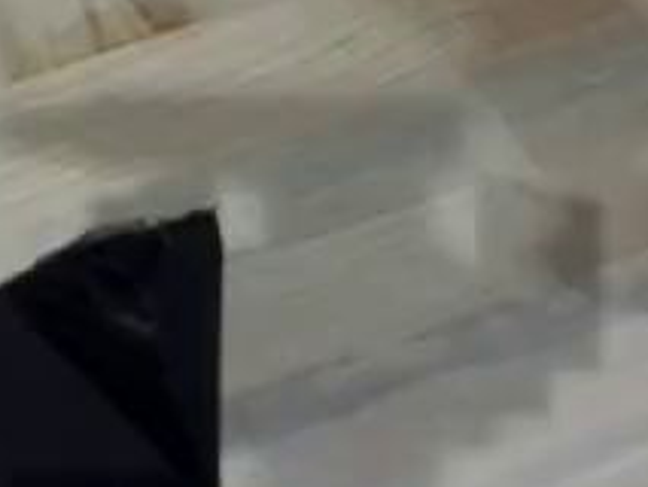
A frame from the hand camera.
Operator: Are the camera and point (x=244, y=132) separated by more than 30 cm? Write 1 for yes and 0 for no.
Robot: 1
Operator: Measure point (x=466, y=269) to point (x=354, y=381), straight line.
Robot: 6.1 cm
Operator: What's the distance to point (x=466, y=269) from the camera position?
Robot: 43.2 cm
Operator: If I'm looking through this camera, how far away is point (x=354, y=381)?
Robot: 42.9 cm
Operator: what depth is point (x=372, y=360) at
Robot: 42.9 cm
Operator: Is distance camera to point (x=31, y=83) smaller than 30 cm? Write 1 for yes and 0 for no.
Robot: 0
